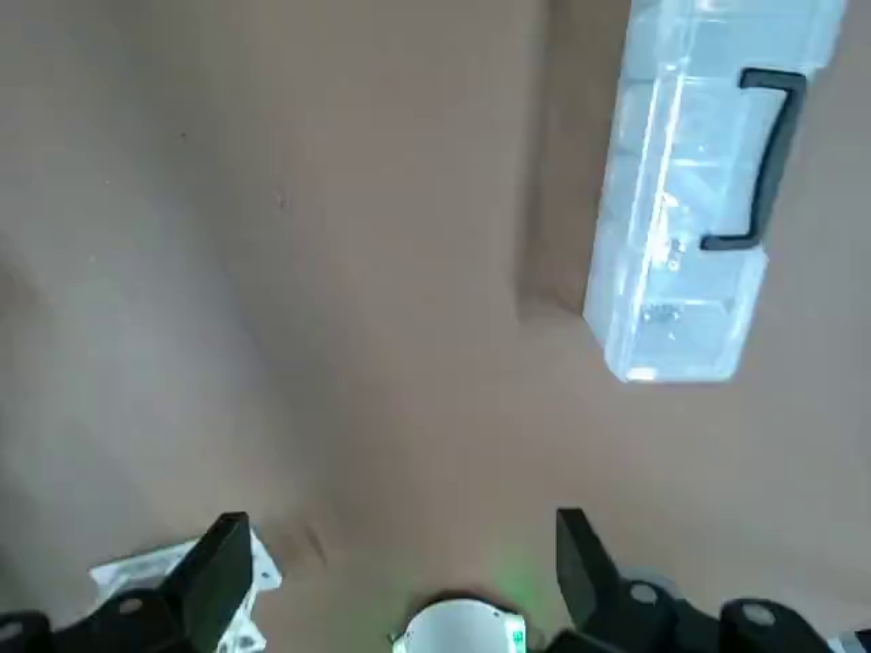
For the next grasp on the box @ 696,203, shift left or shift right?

right

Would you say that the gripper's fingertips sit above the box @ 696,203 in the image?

no

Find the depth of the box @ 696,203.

around 41.0 cm

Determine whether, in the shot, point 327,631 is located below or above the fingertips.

below

